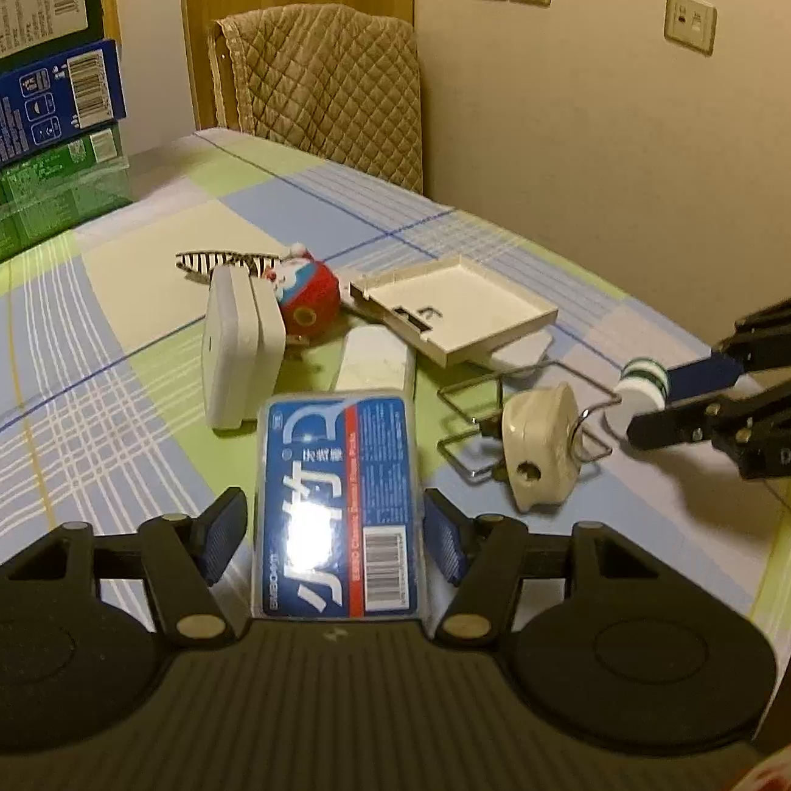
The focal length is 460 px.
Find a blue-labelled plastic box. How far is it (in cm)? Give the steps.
Position in the image: (339, 505)
Opposite edges: (256, 501), (423, 502)
Span in pixels = √((423 - 256)² + (502 - 501)²) = 167 px
True span ≈ 5.1 cm
Depth = focal length × true span / span in pixels = 460 × 5.1 / 167 = 14.0 cm
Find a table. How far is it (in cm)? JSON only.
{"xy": [60, 378], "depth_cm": 24.9}
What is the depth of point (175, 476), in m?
0.200
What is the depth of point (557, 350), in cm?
25.1
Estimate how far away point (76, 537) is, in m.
0.080
